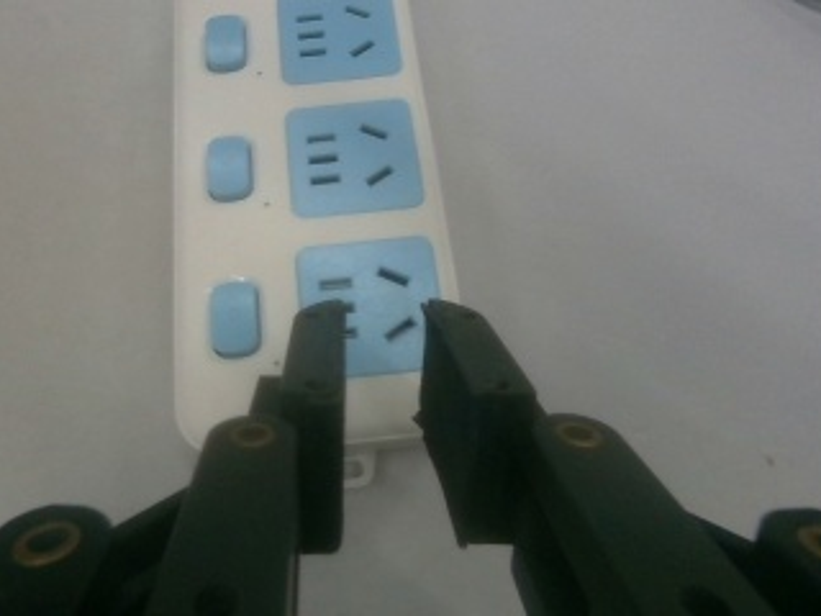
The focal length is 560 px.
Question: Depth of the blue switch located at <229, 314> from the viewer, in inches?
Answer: 5.4 inches

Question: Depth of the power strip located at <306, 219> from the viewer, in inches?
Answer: 5.7 inches

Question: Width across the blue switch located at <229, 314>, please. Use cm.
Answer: 1.3 centimetres

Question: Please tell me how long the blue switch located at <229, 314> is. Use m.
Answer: 0.019 metres

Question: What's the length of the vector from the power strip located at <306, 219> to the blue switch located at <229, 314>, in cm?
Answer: 3.1 centimetres

